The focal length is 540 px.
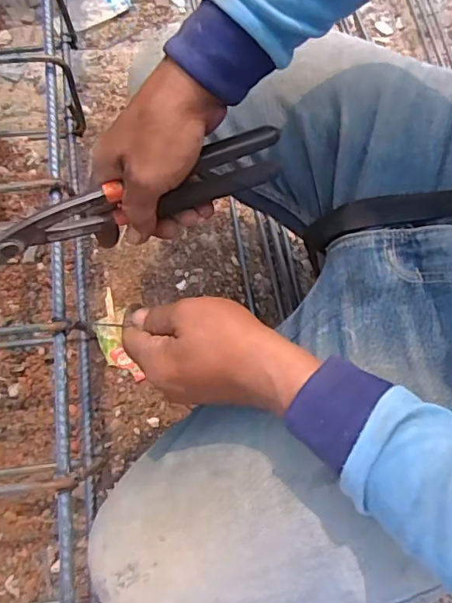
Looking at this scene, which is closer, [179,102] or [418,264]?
[179,102]

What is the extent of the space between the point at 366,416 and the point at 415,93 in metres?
0.272

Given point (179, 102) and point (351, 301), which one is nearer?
point (179, 102)

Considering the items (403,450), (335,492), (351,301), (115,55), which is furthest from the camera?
(115,55)

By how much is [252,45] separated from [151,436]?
1.611 feet

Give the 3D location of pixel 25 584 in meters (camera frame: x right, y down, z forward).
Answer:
(-0.214, 0.297, 0.620)

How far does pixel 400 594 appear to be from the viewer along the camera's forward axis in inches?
14.69

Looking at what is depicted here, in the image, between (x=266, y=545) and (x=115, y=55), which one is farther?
(x=115, y=55)

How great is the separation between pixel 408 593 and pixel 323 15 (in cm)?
36.8

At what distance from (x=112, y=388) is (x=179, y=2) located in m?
0.610

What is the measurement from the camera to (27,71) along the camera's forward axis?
30.98 inches

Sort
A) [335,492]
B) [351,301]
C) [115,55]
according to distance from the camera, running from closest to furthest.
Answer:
[335,492], [351,301], [115,55]

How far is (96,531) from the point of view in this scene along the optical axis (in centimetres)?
43.3

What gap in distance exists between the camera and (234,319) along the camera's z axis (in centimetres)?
35.8

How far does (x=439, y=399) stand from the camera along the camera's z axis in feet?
1.205

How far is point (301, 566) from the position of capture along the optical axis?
0.366 m

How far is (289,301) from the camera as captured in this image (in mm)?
705

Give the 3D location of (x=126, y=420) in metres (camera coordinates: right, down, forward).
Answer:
(-0.119, 0.139, 0.670)

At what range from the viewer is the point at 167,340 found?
0.372 m

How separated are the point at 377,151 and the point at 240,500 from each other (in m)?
0.279

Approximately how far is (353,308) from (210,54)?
0.683ft

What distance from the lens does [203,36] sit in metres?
0.291

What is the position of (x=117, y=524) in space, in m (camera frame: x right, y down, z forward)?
(-0.078, 0.157, 0.412)
